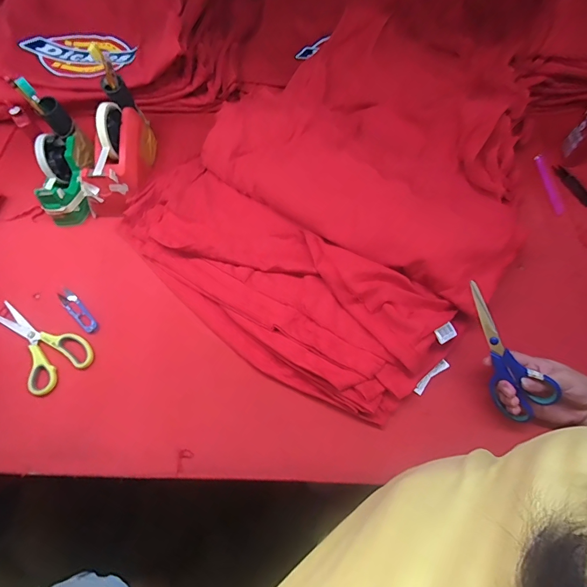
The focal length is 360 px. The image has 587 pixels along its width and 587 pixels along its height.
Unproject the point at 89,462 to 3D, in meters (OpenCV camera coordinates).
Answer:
(-0.266, 0.220, 0.471)

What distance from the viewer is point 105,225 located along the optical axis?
63.8 centimetres

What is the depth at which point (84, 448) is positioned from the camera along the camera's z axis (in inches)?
18.77

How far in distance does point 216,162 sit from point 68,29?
51.7 cm

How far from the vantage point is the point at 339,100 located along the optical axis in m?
0.698

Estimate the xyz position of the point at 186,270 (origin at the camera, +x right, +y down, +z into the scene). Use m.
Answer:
(-0.172, -0.037, 0.579)

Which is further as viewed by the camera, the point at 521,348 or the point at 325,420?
the point at 521,348

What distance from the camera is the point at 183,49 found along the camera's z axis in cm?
64.2

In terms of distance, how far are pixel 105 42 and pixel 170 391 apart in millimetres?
748

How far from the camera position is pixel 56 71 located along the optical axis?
2.410 feet

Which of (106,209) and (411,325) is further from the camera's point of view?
(106,209)

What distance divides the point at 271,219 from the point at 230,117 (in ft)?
0.662

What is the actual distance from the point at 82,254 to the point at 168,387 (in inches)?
11.59

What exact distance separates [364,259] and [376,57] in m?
0.438

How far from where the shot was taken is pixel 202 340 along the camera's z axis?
1.784ft

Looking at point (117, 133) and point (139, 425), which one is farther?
point (117, 133)

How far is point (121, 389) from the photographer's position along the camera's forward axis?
0.519m

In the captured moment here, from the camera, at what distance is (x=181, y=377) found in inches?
20.71

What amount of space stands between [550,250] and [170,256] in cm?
61.8

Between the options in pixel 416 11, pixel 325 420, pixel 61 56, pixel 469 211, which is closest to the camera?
pixel 325 420

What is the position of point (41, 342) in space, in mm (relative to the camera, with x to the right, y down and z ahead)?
(-381, 74, 546)

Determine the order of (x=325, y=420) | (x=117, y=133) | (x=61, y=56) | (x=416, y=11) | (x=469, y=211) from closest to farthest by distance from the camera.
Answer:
(x=325, y=420) < (x=469, y=211) < (x=117, y=133) < (x=61, y=56) < (x=416, y=11)

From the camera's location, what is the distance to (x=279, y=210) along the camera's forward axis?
609 millimetres
